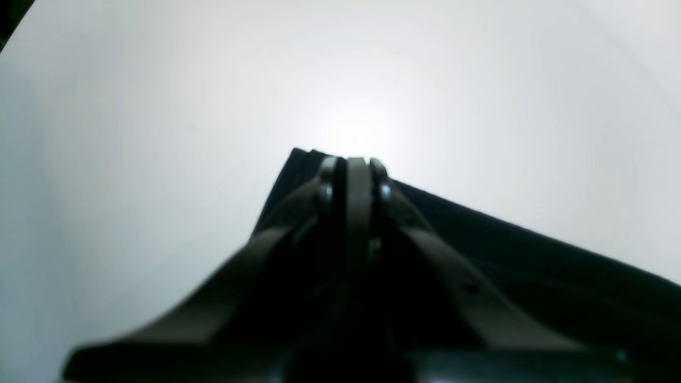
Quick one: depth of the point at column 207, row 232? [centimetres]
15.7 cm

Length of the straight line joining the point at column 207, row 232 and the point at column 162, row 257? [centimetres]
2.6 cm

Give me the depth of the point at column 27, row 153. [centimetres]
16.3 cm

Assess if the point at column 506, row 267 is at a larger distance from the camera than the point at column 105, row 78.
no

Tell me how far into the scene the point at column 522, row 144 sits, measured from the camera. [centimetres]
18.8 cm

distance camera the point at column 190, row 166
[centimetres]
16.7 cm

